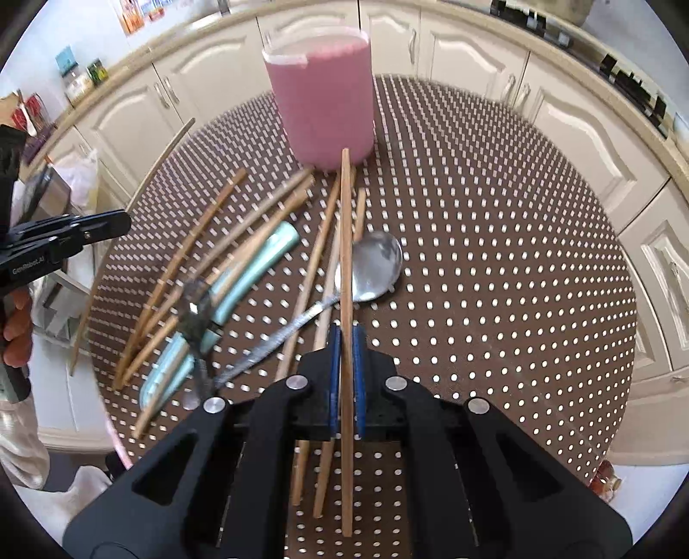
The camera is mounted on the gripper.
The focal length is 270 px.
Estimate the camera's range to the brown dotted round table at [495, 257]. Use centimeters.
17.3 cm
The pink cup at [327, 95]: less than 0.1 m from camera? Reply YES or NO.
NO
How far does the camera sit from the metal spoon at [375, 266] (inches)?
6.4 in
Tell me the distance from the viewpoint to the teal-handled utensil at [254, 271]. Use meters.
0.173 m
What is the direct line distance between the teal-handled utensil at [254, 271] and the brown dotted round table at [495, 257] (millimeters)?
172 mm
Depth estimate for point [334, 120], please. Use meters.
0.183 m
